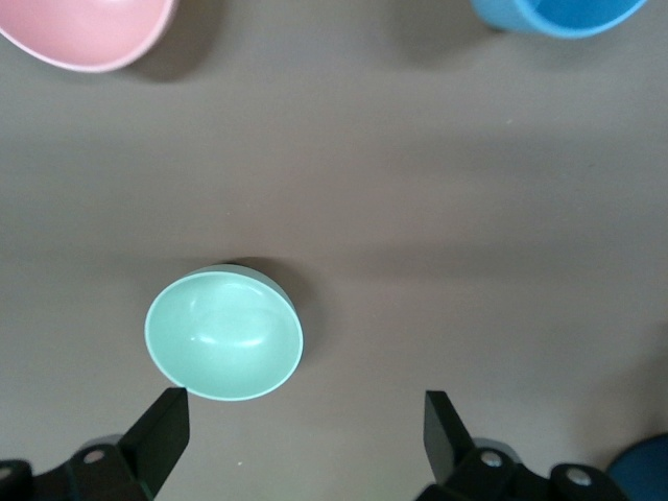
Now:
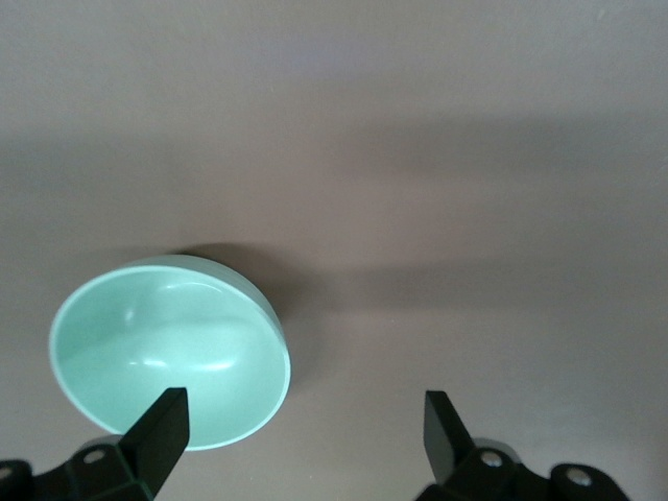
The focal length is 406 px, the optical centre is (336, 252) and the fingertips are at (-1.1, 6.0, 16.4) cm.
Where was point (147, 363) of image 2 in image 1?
[202, 340]
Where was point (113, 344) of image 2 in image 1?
[181, 326]
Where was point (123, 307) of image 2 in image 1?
[188, 299]
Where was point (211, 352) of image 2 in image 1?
[245, 333]
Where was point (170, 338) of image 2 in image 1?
[218, 322]
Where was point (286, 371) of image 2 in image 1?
[299, 346]
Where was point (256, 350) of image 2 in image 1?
[277, 333]
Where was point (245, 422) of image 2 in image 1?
[266, 382]
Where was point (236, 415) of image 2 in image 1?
[260, 378]
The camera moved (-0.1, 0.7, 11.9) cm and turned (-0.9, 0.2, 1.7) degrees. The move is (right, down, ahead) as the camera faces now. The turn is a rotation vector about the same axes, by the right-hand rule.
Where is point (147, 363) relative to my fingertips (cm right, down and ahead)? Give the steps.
In image 1: (202, 340)
Lens distortion: small
Corrected for the turn = (202, 340) rotated by (0.9, -0.2, -1.7) degrees = (203, 337)
Shift in x = 203 − 147 = 56 px
Pixels from centre = 203 − 336 = -133 px
Depth = (focal length × move right − pixels from centre × move ahead) / shift = (406 × (-0.1) − (-133) × 11.9) / 56 = (-40.6 − (-1582.7)) / 56 = 1542.1 / 56 = 27.5 cm
Right of the camera = (x − centre x) × depth / focal length = (147 − 336) × 27.5 / 406 = -12.8 cm
Down from the camera = (y − centre y) × depth / focal length = (363 − 252) × 27.5 / 406 = 7.5 cm
Offset = (right, down, depth) − fingertips = (-12.8, 7.5, 27.5) − (-1.1, 6.0, 16.4) = (-11.7, 1.5, 11.1) cm
Would closing now pinch that exact spot? no
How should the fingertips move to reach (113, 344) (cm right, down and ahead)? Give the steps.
In image 1: (181, 326)
Lens distortion: small
Corrected for the turn = (181, 326) rotated by (0.9, -0.2, -1.7) degrees = (182, 324)
Shift in x = 182 − 113 = 69 px
Pixels from centre = 182 − 336 = -154 px
Depth = (focal length × move right − pixels from centre × move ahead) / shift = (406 × (-0.1) − (-154) × 11.9) / 69 = (-40.6 − (-1832.6)) / 69 = 1792 / 69 = 26.0 cm
Right of the camera ≈ -14.5 cm
Down from the camera ≈ 6.0 cm
Offset = (right, down, depth) − fingertips = (-14.5, 6.0, 26.0) − (-1.1, 6.0, 16.4) = (-13.4, 0.0, 9.6) cm
Would closing now pinch that exact spot? no
